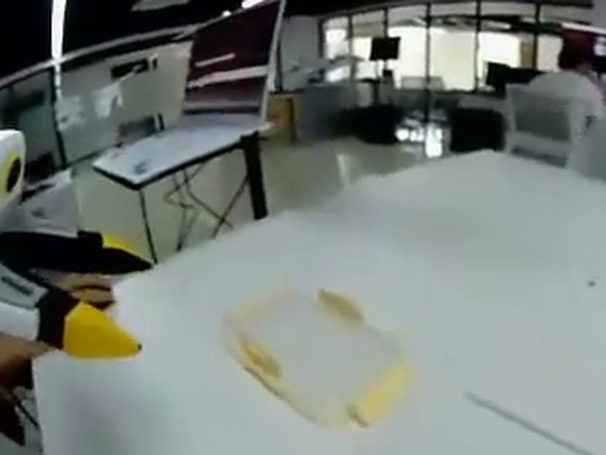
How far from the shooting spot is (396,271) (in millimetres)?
457

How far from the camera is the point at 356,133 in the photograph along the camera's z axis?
5.114 metres

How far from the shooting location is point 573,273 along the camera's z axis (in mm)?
407

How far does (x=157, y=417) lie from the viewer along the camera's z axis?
0.291 metres

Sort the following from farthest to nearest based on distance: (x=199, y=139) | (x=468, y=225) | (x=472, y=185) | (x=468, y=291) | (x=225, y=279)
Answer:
(x=472, y=185) → (x=199, y=139) → (x=468, y=225) → (x=225, y=279) → (x=468, y=291)

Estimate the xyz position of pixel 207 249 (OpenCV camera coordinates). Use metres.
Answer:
(-0.149, 0.029, 0.594)

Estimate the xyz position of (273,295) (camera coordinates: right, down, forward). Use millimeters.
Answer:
(-34, 76, 443)

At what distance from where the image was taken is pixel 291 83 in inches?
218.00

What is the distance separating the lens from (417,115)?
490.2 centimetres

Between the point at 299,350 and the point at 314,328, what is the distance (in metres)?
0.036

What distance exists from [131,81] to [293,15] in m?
2.650

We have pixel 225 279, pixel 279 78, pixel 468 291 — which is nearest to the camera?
pixel 468 291

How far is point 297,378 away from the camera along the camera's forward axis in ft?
1.023

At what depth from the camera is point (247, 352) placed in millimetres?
323

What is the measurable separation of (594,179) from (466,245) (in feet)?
2.044

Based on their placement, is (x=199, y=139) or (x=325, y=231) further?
(x=199, y=139)

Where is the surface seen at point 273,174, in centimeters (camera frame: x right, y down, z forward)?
(-31.8, -56.3, 407.9)

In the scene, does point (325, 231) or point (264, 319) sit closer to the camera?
point (264, 319)

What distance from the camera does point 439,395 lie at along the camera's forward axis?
10.68 inches

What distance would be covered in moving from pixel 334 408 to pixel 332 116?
514.3cm

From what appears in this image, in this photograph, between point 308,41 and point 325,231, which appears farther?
point 308,41

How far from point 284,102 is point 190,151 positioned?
4588 millimetres

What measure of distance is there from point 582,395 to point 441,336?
0.144m
